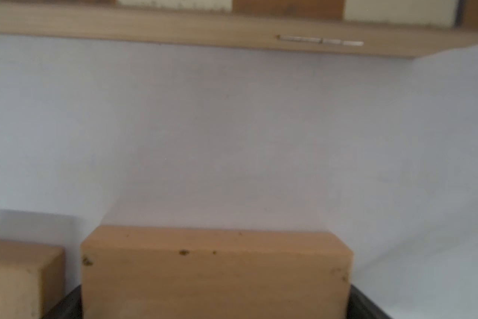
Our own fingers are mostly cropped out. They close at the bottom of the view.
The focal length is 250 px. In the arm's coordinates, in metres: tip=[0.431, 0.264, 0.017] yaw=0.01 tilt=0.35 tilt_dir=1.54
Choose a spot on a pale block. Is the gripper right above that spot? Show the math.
Pale block: at (213, 278)
Where the gripper would land: (214, 301)
Error right in the image ≈ -0.001 m
Error up in the image ≈ 0.018 m
Image right, in the arm's axes = (cos(yaw), sin(yaw)) = (cos(0.01), sin(0.01)) = (1.000, 0.010)
Image up, in the arm's axes = (-sin(yaw), cos(yaw)) = (-0.010, 1.000)
Move = error right · image right + error up · image up = -0.001 · (1.000, 0.010) + 0.018 · (-0.010, 1.000) = (-0.001, 0.018) m
Target = tip + move = (0.431, 0.264) + (-0.001, 0.018) = (0.430, 0.282) m
Length of the move = √((-0.001)² + 0.018²) = 0.018 m
Lined up (within 0.02 m)? 0.018 < 0.02, so yes
